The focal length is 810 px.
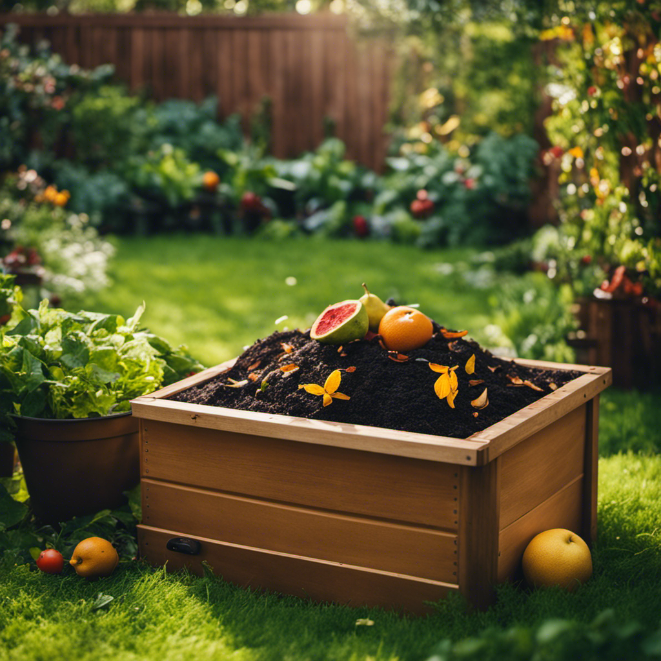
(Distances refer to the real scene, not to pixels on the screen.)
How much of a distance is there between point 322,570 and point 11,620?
2.87 feet

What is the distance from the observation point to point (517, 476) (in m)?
2.34

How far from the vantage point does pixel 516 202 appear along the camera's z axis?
795 cm

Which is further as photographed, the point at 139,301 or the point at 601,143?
the point at 139,301

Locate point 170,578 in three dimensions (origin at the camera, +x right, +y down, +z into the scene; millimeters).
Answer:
(-499, 770, 2520)

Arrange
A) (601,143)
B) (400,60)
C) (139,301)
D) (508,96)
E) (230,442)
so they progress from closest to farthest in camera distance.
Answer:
1. (230,442)
2. (601,143)
3. (139,301)
4. (508,96)
5. (400,60)

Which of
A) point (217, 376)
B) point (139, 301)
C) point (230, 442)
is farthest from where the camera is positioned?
point (139, 301)

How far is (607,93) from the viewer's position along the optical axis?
395 centimetres

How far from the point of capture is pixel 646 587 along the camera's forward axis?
7.88 ft

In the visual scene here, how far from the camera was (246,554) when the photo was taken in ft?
8.09

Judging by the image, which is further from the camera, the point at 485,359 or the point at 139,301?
the point at 139,301

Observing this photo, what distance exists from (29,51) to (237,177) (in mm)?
3450

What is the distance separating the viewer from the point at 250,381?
2.70 m

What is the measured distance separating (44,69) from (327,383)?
20.7 feet

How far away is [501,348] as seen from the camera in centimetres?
456

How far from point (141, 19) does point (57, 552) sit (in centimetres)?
883

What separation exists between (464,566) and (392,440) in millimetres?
388

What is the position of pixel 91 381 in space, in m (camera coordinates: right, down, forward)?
(-0.79, 0.17, 2.70)

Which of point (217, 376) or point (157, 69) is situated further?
point (157, 69)

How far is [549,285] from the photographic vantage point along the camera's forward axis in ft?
18.8

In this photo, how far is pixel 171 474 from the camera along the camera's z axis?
256 cm

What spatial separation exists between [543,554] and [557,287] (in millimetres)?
3744

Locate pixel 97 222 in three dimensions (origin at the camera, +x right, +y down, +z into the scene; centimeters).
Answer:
(-220, -102, 764)
